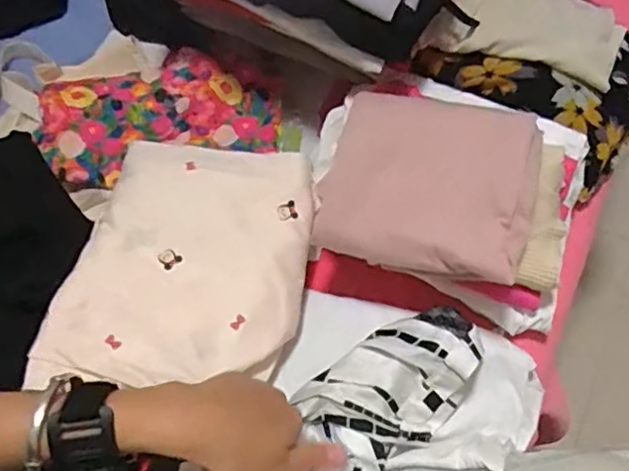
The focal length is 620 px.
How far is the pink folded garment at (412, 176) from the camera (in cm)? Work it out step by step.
Edge pixels: (315, 183), (533, 216)
True span ≈ 19.3 cm
Span in the image = √((533 - 315)² + (216 - 183)²) = 220 px
Depth = focal length · true span / span in the image = 620 · 19.3 / 220 = 54.4 cm
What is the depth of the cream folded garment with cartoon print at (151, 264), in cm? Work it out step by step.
Edge pixels: (44, 317), (301, 315)
True span ≈ 23.3 cm
Span in the image = √((301 - 44)² + (317 - 315)²) = 257 px
Depth = focal length · true span / span in the image = 620 · 23.3 / 257 = 56.2 cm
